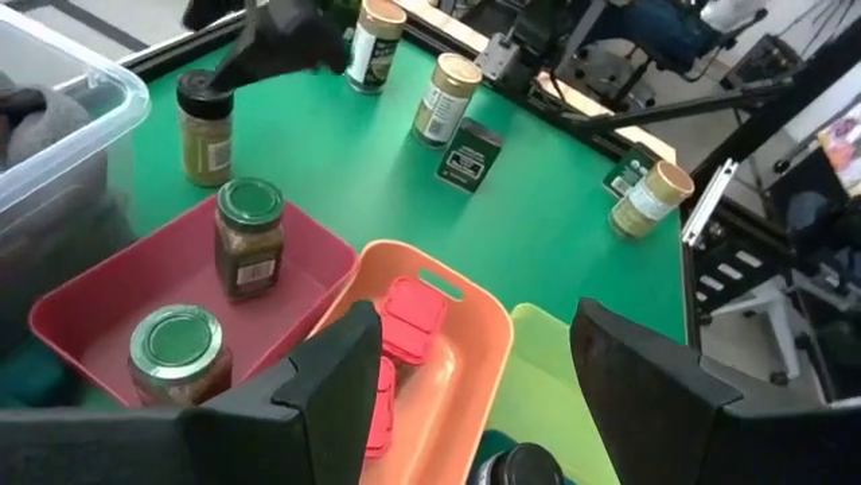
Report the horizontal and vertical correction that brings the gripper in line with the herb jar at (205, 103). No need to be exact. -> left 20 cm and up 4 cm
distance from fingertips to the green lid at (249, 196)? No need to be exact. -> 25 cm
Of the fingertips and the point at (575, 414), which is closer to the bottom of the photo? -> the point at (575, 414)
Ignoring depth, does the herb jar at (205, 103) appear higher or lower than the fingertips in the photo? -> higher
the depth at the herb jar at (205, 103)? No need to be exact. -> 36 cm
